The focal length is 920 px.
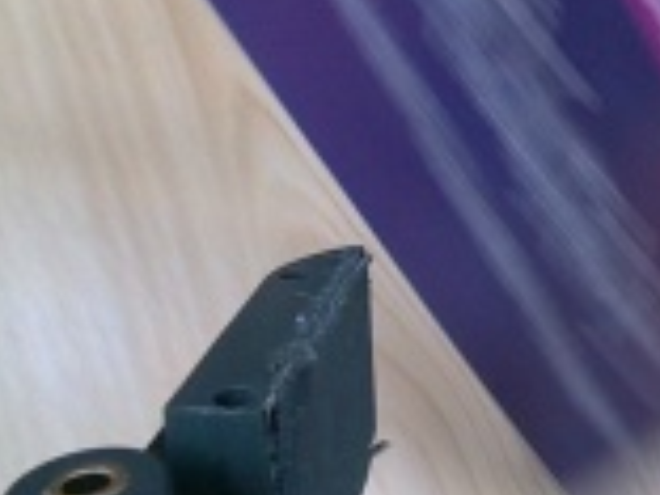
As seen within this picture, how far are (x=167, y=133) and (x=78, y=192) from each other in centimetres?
2.7

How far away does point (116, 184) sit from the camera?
25.1cm

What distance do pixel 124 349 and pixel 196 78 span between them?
79 millimetres

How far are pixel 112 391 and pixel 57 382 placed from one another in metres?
0.01

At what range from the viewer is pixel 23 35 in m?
0.28

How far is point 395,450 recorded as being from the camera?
20.2cm

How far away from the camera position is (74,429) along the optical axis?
0.22m

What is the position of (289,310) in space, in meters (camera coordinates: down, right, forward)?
(0.006, -0.003, 0.091)

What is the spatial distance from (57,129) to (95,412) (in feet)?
0.27

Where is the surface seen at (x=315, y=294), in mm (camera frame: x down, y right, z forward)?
(5, -1, 95)

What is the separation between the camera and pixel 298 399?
80 mm

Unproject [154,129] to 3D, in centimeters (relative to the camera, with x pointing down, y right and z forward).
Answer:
(-3.1, -4.4, 25.7)

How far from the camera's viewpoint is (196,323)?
22.6 cm

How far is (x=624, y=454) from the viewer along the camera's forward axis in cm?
18.7

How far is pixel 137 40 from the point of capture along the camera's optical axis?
27.4 cm

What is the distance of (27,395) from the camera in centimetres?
22.6
